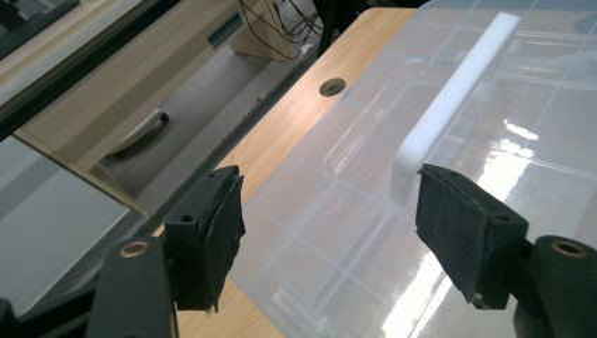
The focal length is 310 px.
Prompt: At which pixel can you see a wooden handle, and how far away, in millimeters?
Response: wooden handle not visible

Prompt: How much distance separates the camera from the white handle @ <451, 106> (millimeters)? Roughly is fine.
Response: 146

